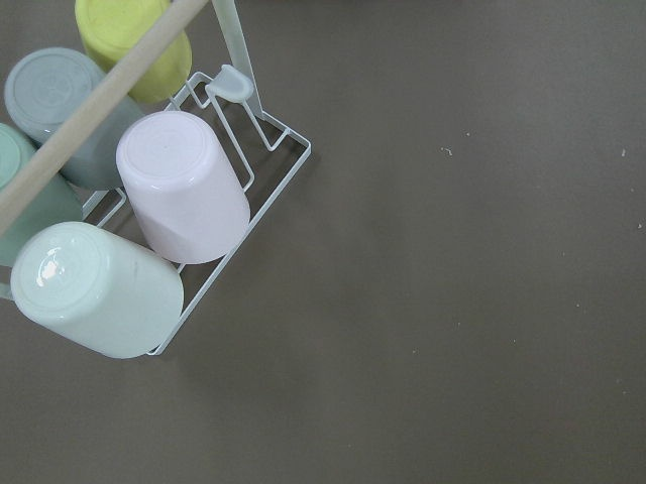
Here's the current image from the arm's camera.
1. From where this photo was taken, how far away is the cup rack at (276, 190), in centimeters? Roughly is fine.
42
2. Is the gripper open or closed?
The gripper can't be seen in this photo, so there's no telling whether it is open or closed.
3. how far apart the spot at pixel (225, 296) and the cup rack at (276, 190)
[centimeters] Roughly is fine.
10
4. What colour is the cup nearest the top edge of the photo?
Yellow-green
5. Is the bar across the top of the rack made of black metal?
No, the bar is light and looks like pale wood.
